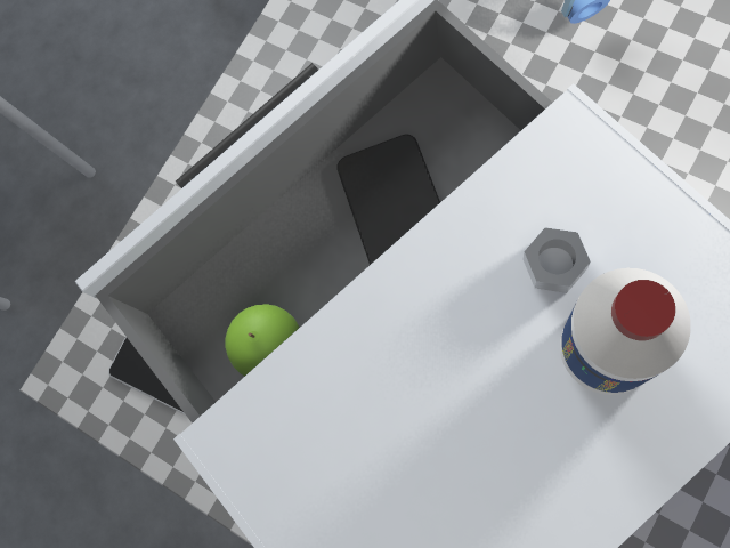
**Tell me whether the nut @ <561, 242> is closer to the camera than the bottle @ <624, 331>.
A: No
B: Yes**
A

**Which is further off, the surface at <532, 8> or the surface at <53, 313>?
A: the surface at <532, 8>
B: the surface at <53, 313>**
B

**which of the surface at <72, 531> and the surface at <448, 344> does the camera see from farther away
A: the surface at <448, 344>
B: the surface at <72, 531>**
B

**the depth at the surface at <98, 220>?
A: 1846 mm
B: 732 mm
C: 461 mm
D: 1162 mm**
A

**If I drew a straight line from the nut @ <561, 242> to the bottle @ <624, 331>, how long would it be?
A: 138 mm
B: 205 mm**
A

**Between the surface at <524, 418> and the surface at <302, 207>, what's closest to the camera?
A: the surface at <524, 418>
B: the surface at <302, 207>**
A

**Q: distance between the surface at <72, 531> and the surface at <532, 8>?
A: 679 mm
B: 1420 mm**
B

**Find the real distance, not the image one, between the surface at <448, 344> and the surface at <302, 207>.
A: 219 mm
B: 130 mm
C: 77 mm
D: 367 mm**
A

